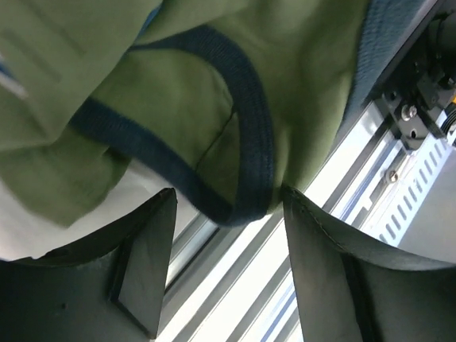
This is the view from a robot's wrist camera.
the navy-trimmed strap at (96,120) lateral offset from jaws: Left 2.2 inches.
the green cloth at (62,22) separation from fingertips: 3.8 inches.
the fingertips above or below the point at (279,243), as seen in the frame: Above.
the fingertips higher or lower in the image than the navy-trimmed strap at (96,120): Lower.
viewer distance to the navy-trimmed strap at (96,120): 5.1 inches.
